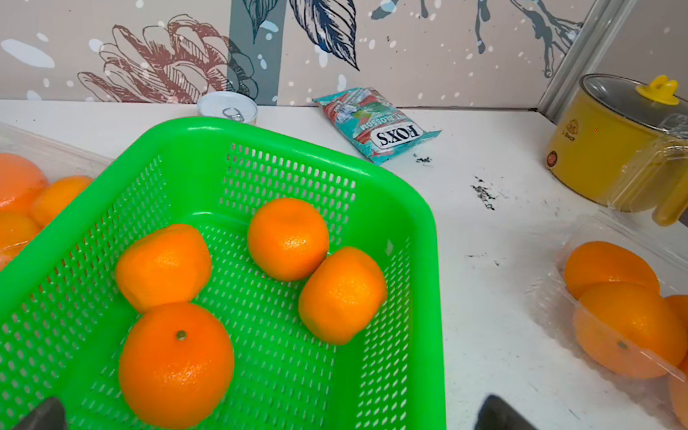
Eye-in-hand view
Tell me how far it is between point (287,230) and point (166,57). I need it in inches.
14.8
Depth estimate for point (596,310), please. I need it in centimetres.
41.5
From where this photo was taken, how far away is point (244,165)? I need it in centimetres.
40.6
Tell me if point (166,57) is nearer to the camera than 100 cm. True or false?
true
